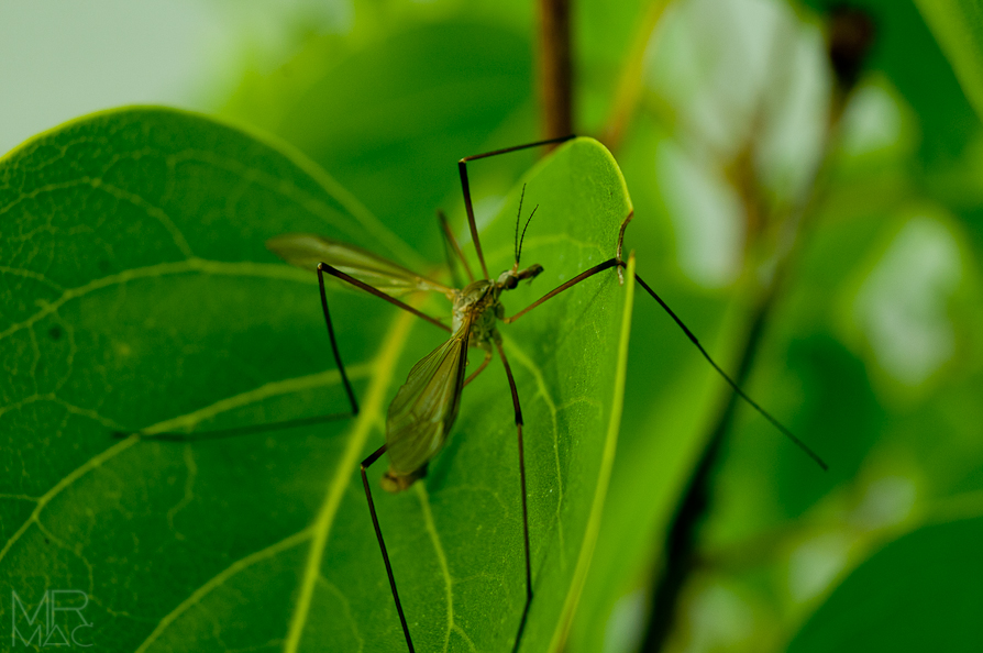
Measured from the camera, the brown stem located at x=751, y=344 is 15.4 centimetres away.
